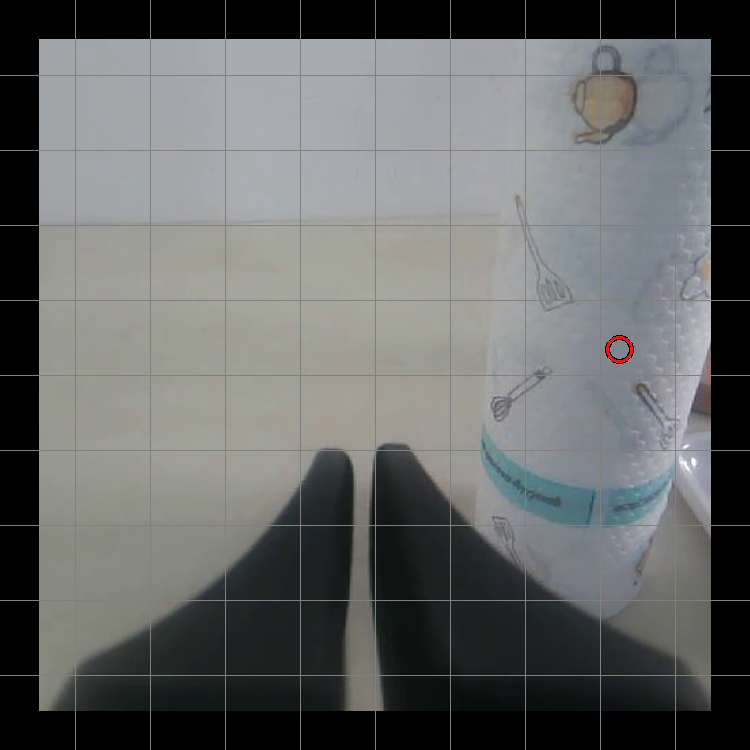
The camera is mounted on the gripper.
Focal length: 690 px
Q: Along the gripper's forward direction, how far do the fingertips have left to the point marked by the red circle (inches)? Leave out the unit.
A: 4.4
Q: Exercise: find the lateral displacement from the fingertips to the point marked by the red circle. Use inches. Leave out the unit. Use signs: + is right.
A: 3.2
